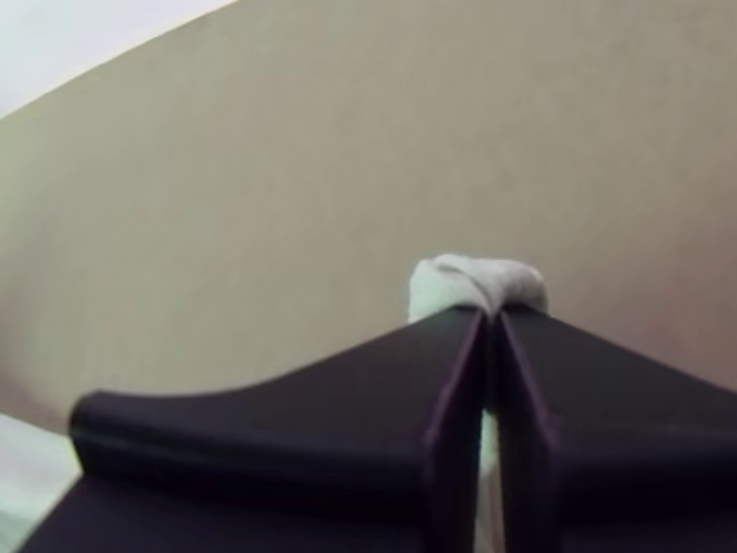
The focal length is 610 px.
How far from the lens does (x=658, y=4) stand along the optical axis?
0.797ft

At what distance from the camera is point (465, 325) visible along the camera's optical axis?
3.49 inches

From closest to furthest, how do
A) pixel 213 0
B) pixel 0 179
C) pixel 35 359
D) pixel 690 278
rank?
pixel 690 278 < pixel 35 359 < pixel 213 0 < pixel 0 179

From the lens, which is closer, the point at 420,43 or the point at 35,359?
the point at 420,43

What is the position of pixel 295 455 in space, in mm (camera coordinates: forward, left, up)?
(42, 6, -13)

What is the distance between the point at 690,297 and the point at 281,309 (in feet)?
0.602

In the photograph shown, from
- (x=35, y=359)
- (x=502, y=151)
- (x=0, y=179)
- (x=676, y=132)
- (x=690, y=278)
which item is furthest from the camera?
(x=0, y=179)

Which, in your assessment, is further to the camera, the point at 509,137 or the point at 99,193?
the point at 99,193

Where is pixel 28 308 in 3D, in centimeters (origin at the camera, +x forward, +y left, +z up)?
(42.3, 26.9, -3.7)

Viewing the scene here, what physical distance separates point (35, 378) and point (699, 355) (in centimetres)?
40.9

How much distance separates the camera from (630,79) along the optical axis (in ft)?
0.780

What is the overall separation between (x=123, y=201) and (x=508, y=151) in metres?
0.277

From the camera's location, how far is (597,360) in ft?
0.224

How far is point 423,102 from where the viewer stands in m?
0.294

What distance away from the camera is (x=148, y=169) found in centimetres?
39.9

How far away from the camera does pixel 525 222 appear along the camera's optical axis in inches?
9.52

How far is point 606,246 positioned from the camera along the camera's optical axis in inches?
8.65

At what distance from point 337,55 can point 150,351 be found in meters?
0.205

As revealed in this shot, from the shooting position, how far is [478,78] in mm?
282

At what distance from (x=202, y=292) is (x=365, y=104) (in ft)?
0.445

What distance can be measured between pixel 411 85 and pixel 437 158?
53mm

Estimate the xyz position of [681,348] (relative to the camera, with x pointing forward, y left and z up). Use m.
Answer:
(0.192, -0.108, -0.029)

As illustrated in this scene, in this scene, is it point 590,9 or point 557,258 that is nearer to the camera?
point 557,258
